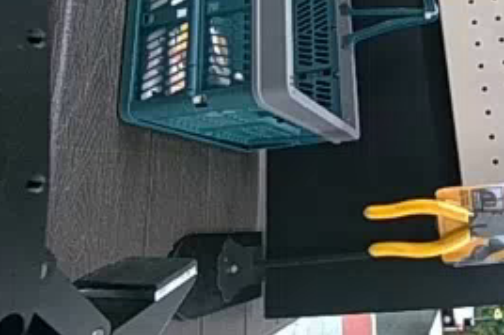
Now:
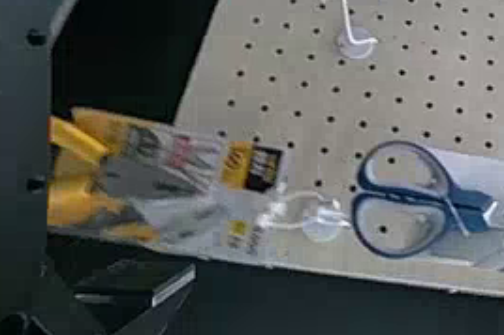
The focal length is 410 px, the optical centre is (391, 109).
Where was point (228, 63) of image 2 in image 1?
[476, 108]
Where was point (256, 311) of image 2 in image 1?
out of view
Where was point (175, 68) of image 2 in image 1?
[434, 119]
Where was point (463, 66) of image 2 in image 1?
out of view
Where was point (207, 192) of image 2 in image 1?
out of view
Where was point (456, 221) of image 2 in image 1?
out of view
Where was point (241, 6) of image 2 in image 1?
[465, 58]
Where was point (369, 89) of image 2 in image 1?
out of view
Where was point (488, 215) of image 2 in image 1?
out of view
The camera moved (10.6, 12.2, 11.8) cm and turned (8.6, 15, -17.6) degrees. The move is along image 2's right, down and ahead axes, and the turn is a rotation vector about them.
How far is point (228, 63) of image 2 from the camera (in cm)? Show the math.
Same point in image 1: (476, 108)
Lens distortion: small
Corrected for the turn = (476, 108) rotated by (-8.6, -15, 17.6) degrees = (356, 178)
Parallax in x = 356 - 228 = 128 px
Pixels from centre = 356 - 391 = -35 px
Depth = (focal length * move right - pixels from centre * move ahead) / parallax = (410 * 10.6 - (-35) * 11.8) / 128 = (4346 - (-413)) / 128 = 4759 / 128 = 37.2 cm
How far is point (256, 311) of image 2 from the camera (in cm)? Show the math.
Same point in image 1: out of view, so can't triangulate
Depth: about 32.7 cm
